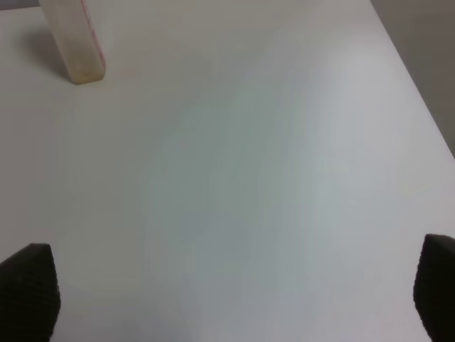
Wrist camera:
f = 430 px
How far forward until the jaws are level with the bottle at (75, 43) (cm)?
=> About 38 cm, forward only.
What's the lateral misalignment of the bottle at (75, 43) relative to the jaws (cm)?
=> About 15 cm to the left, I think.
